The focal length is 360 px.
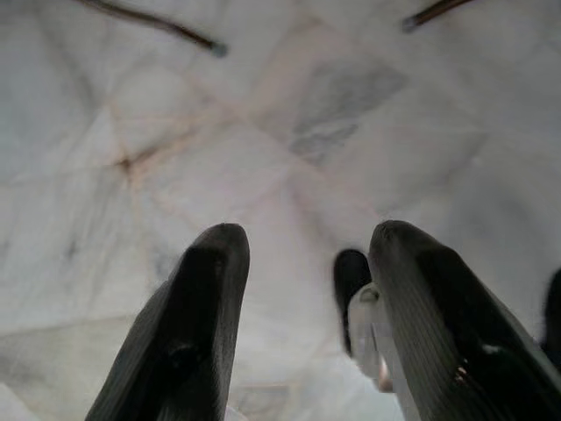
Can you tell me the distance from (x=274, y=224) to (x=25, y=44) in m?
0.743

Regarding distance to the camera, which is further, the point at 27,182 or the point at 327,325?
the point at 27,182

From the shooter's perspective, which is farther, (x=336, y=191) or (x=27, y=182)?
(x=27, y=182)

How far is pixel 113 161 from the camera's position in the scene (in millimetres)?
779

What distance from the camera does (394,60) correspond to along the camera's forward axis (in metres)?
0.770

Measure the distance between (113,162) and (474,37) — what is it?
0.866 m

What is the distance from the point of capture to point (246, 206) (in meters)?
0.713

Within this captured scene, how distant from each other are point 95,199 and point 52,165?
14.9 cm

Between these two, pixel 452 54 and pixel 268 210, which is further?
pixel 452 54

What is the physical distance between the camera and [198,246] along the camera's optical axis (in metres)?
0.078

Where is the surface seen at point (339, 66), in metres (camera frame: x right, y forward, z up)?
(0.120, 0.756, 0.307)

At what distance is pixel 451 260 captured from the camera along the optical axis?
0.073m

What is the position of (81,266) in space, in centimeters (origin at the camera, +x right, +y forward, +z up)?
(-42.9, 75.4, -11.8)

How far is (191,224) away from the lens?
72.2 cm

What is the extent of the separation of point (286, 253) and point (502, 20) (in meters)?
0.743

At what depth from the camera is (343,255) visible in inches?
26.58

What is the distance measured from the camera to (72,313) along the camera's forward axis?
2.445ft

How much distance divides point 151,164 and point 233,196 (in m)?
0.198

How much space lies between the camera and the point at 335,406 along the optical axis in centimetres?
64.7

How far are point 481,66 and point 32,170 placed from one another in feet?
3.473

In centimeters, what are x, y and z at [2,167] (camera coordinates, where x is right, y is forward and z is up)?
(-65.6, 83.0, 10.0)
